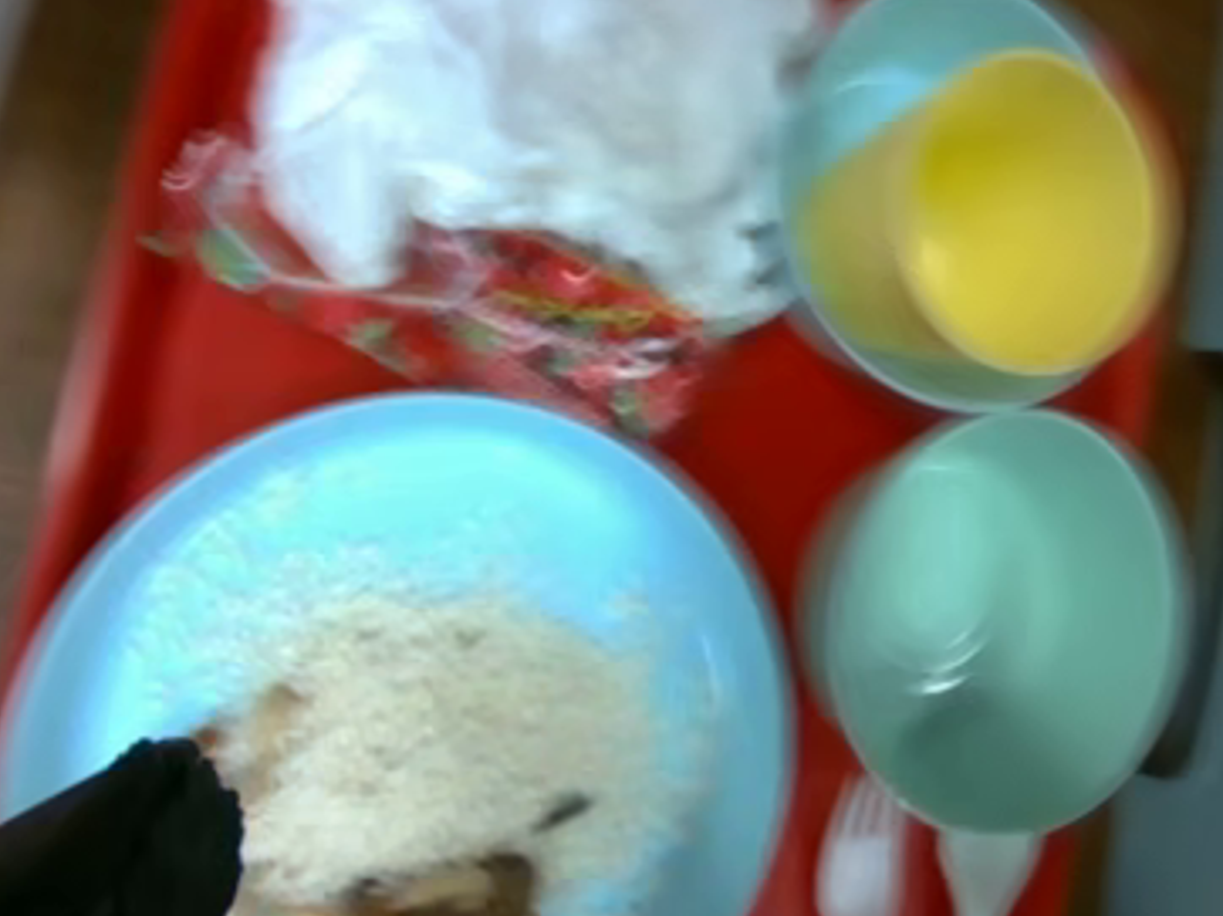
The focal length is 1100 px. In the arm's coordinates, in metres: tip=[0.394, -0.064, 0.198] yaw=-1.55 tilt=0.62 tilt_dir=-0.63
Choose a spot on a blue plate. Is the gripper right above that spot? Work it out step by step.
Blue plate: pixel (437, 491)
Spot straight below the gripper: (436, 558)
Error right in the image: about -0.001 m
Error up in the image: about 0.017 m
Image right, in the arm's axes = (cos(yaw), sin(yaw)) = (cos(-1.55), sin(-1.55)) = (0.021, -1.000)
Image up, in the arm's axes = (-sin(yaw), cos(yaw)) = (1.000, 0.021)
Move = error right * image right + error up * image up = -0.001 * (0.021, -1.000) + 0.017 * (1.000, 0.021) = (0.017, 0.001) m
Target = tip + move = (0.394, -0.064) + (0.017, 0.001) = (0.411, -0.063) m
Length of the move = sqrt(0.017^2 + 0.001^2) = 0.017 m
Lined up (within 0.02 m)? 0.017 < 0.02, so yes
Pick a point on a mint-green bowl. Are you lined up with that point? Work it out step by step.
Mint-green bowl: pixel (994, 596)
Spot straight below the gripper: (436, 558)
Error right in the image: about 0.176 m
Error up in the image: about -0.019 m
Image right, in the arm's axes = (cos(yaw), sin(yaw)) = (cos(-1.55), sin(-1.55)) = (0.021, -1.000)
Image up, in the arm's axes = (-sin(yaw), cos(yaw)) = (1.000, 0.021)
Move = error right * image right + error up * image up = 0.176 * (0.021, -1.000) + (-0.019) * (1.000, 0.021) = (-0.015, -0.176) m
Target = tip + move = (0.394, -0.064) + (-0.015, -0.176) = (0.379, -0.240) m
Length of the move = sqrt((-0.015)^2 + (-0.176)^2) = 0.177 m
Lined up (within 0.02 m)? 0.177 >= 0.02, so no
